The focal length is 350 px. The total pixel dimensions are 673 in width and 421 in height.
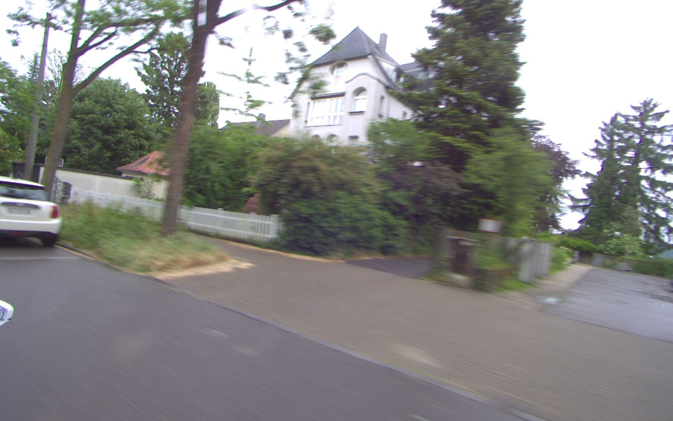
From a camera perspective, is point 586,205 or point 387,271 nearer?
point 387,271

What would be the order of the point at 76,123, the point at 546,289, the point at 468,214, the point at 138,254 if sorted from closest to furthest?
the point at 138,254, the point at 546,289, the point at 468,214, the point at 76,123

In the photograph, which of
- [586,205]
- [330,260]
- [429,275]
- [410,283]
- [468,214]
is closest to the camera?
[410,283]

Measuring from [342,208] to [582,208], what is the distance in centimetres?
4179

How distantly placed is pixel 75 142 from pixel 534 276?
3562cm

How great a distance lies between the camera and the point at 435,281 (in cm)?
871

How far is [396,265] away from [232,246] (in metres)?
5.08

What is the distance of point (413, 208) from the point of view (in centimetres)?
1370

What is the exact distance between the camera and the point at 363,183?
1097 centimetres

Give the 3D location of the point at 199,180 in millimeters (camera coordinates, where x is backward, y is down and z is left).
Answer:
(-13020, -1412, 5200)

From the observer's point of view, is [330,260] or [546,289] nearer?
[330,260]

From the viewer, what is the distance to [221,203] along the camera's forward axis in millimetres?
13260

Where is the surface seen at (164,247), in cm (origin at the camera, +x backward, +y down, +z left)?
(-763, 59, 382)

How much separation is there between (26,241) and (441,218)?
57.7 feet

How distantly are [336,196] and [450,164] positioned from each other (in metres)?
8.58

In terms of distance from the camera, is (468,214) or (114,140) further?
(114,140)

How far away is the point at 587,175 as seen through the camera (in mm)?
41211

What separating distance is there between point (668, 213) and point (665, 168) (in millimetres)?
4741

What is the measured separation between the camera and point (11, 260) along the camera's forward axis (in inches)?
251

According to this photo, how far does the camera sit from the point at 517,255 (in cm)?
1134

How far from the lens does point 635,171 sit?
130 feet

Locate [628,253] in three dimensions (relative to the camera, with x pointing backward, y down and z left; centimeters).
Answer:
(-2897, 270, -2432)

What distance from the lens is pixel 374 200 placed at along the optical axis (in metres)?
11.7
